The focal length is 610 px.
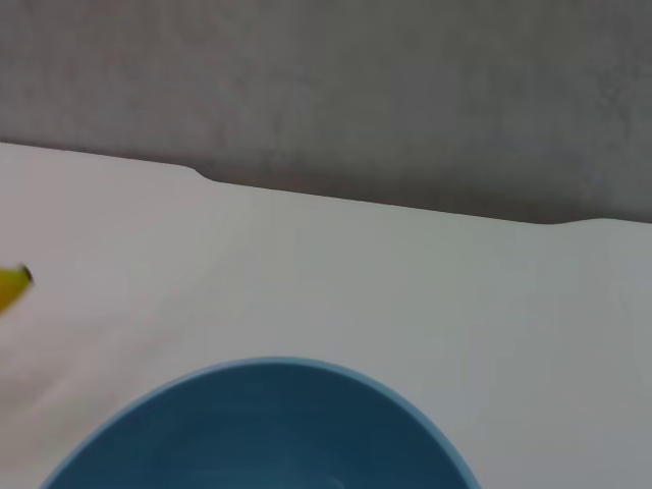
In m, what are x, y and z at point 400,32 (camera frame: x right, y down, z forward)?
(0.055, -0.174, 0.505)

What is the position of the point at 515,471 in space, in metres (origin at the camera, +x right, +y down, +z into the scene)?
(0.092, 0.113, 0.311)

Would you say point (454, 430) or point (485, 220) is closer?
point (454, 430)

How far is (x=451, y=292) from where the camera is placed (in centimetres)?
43.8

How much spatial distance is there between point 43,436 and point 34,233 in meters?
0.24

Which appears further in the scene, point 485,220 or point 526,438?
point 485,220

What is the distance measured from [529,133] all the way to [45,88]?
1.657 ft

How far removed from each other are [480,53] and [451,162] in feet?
0.32

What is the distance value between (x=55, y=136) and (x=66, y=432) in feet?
1.51

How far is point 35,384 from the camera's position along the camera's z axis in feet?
1.25

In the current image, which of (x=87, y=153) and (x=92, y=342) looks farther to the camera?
(x=87, y=153)

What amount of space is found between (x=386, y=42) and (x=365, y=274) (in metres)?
0.20

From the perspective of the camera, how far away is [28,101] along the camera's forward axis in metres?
0.69

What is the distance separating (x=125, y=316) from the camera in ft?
1.42

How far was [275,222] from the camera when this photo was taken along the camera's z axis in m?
0.53

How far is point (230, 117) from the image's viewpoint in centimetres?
60.8

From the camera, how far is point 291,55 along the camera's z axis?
0.55 m

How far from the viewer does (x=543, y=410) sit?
34.4 cm

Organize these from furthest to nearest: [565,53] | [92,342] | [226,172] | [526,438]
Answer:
[226,172], [565,53], [92,342], [526,438]

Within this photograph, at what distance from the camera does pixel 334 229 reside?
519 mm

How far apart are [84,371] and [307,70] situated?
31.5 cm

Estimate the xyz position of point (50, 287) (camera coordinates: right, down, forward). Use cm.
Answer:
(-21.2, 3.1, 46.7)

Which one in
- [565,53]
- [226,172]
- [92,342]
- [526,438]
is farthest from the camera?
[226,172]
